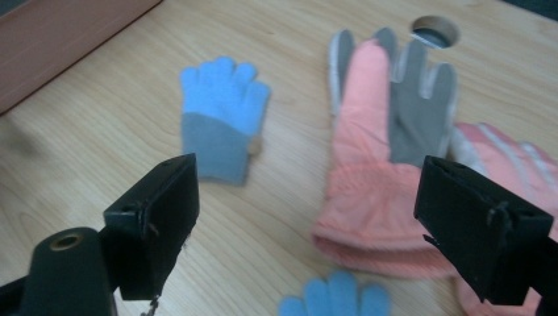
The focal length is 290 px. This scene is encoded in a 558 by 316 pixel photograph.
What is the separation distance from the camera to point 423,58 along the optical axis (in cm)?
25.7

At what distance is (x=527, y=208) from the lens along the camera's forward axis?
0.062 m

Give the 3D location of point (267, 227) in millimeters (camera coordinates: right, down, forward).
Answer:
(-8, 54, 223)

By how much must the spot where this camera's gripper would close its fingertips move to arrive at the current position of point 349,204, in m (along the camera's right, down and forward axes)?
(0.037, 0.024, 0.071)

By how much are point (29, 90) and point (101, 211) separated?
0.516ft

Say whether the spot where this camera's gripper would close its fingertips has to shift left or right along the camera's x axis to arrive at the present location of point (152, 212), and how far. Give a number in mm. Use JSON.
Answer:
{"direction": "left", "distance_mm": 38}

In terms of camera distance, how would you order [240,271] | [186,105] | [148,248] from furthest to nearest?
[186,105], [240,271], [148,248]

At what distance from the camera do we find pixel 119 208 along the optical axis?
0.062 meters

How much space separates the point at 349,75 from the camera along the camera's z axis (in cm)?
22.2

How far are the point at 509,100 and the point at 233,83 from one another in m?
0.259

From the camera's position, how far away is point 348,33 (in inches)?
10.47

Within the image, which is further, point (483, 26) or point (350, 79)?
point (483, 26)

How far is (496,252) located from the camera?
64 mm

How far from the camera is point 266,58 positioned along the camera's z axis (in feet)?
0.971

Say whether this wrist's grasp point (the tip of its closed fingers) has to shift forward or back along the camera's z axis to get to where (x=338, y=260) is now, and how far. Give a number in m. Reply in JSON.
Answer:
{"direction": "forward", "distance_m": 0.085}

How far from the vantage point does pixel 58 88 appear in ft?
0.950

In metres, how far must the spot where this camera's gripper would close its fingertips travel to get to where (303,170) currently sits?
0.130

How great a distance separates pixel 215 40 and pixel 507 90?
0.970 ft

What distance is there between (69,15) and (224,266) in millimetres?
272

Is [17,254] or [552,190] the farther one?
[17,254]

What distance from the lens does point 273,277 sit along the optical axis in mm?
208

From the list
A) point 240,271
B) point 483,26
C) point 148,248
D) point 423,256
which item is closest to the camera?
point 148,248

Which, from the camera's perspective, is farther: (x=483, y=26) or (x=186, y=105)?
(x=483, y=26)

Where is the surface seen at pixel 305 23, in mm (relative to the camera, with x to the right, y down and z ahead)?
(30, -149, 316)

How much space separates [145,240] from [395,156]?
0.183 metres

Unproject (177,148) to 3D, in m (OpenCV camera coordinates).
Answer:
(-0.091, -0.008, 0.256)
